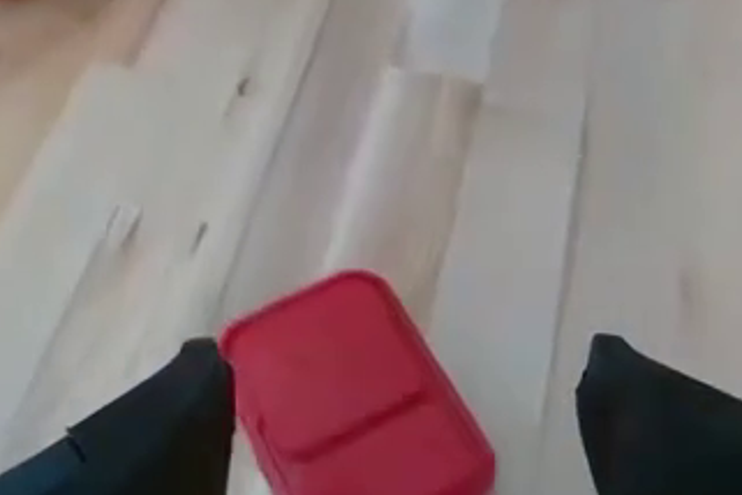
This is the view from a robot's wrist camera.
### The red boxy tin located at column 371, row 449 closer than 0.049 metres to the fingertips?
nope

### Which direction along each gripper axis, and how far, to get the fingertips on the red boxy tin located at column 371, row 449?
0.002 metres left, 0.044 metres down, 0.046 metres forward

